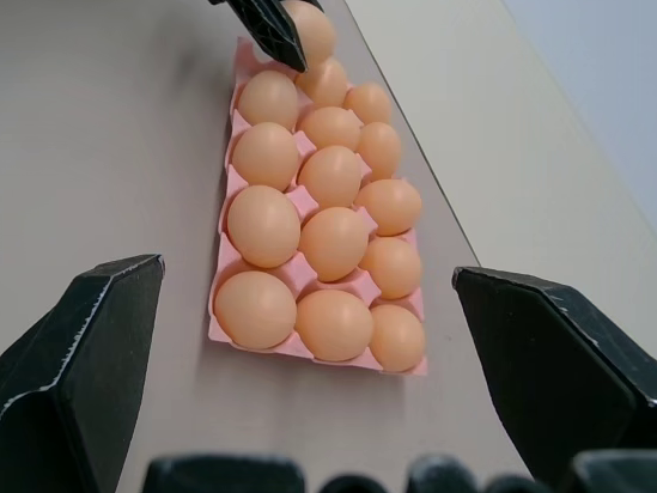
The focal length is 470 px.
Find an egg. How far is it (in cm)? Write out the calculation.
Pixel: (335, 323)
Opposite edges: (334, 290), (334, 360)
Size in pixels = 360 − 290 = 70 px
Physical size ≈ 3.8 cm
Distance from the camera = focal length × physical size / size in pixels = 470 × 3.8 / 70 = 25.5 cm
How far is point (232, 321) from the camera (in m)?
0.232
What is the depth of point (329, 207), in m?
0.297
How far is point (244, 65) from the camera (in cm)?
32.8
